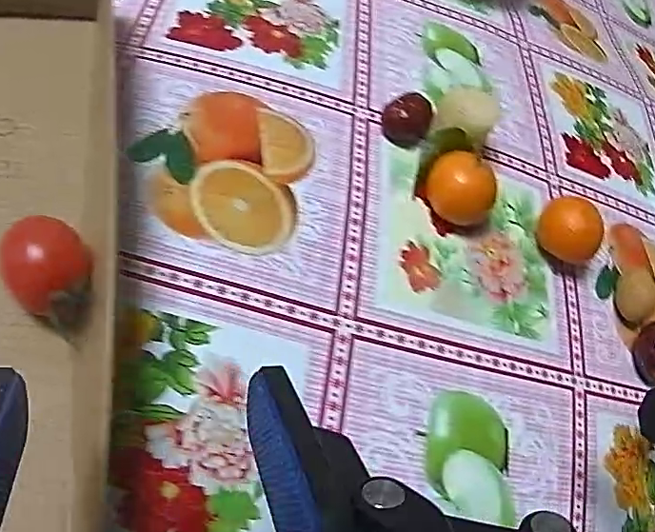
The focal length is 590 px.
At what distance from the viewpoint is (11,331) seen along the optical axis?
18.2 centimetres

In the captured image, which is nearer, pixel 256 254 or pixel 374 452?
pixel 374 452

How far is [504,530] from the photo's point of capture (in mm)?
86

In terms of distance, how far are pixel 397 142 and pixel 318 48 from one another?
0.074 metres

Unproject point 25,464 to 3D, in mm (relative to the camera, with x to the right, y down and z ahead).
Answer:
(-93, 66, 163)

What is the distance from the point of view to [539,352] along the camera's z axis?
263mm

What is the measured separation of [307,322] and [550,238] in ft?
0.442

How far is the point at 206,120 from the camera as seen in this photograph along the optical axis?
266mm

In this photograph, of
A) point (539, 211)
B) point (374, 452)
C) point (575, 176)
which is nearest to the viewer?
point (374, 452)

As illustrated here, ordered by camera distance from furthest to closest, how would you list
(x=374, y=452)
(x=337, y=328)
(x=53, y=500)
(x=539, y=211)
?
(x=539, y=211) → (x=337, y=328) → (x=374, y=452) → (x=53, y=500)

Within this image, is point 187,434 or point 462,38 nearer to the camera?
point 187,434

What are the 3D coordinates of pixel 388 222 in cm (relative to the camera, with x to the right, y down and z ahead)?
(2.9, -2.0, 27.1)

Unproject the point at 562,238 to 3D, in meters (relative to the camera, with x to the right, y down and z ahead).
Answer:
(0.118, -0.011, 0.275)

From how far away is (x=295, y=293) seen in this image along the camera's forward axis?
0.236 meters

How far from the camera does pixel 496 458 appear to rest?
229mm

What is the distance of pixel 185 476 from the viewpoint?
0.185m

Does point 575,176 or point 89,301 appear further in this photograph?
point 575,176

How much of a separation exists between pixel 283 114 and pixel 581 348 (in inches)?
7.45

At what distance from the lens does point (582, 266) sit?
30.1 centimetres

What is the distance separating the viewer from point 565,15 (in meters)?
0.449

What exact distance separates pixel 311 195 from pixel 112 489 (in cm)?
15.1

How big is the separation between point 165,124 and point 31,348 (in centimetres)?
12.4

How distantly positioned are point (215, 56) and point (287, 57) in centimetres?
4.0
